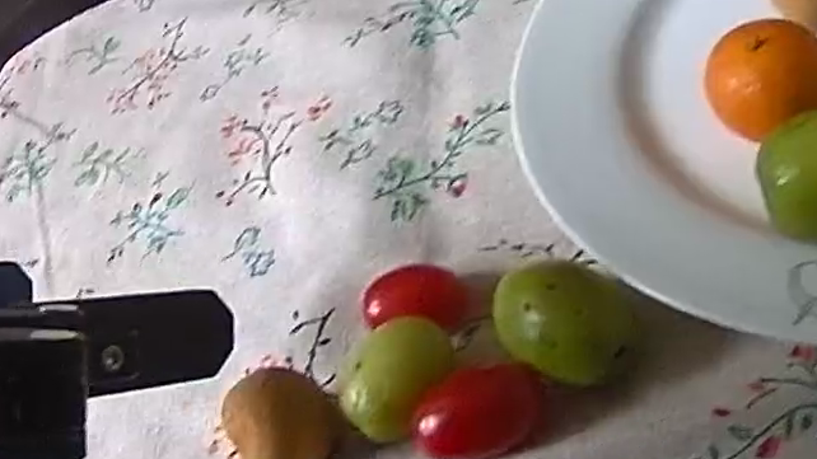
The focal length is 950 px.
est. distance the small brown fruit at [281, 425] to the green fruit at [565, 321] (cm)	7.2
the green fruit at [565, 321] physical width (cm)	3.3
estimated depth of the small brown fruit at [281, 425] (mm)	222
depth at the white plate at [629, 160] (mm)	239
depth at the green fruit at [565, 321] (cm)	20.3
